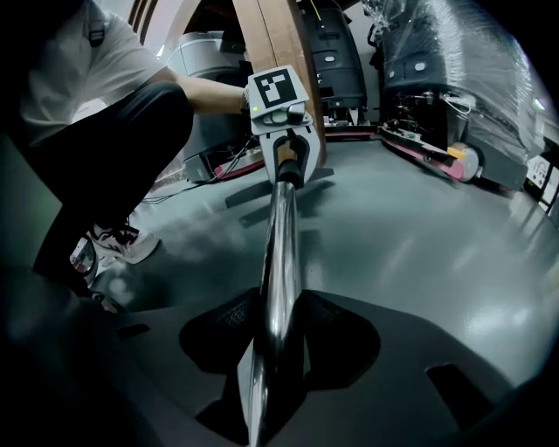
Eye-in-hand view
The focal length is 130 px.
**Question:** quick q: pixel 281,247 farther from cam than pixel 226,313? (Y/N)
**Answer:** Y.

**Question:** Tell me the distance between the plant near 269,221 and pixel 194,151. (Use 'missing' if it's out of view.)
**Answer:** missing

